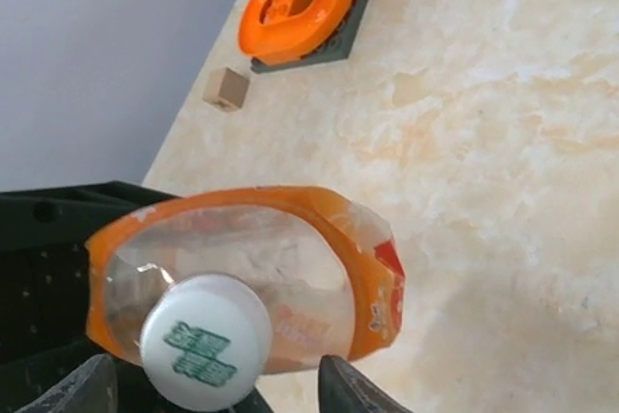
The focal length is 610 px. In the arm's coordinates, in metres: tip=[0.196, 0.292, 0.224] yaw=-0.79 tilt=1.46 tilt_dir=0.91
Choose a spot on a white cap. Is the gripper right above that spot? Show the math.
White cap: pixel (206, 326)
Going straight down, the gripper lands at: (218, 366)
Error right in the image: about 0.003 m
Error up in the image: about 0.007 m
Image right, in the arm's axes = (cos(yaw), sin(yaw)) = (cos(-0.79), sin(-0.79)) = (0.704, -0.710)
Image up, in the arm's axes = (-sin(yaw), cos(yaw)) = (0.710, 0.704)
Move = error right * image right + error up * image up = 0.003 * (0.704, -0.710) + 0.007 * (0.710, 0.704) = (0.007, 0.003) m
Goal = tip + move = (0.196, 0.292) + (0.007, 0.003) = (0.203, 0.295) m
Distance to move = sqrt(0.007^2 + 0.003^2) = 0.008 m
Lined up (within 0.02 m)? 0.008 < 0.02, so yes
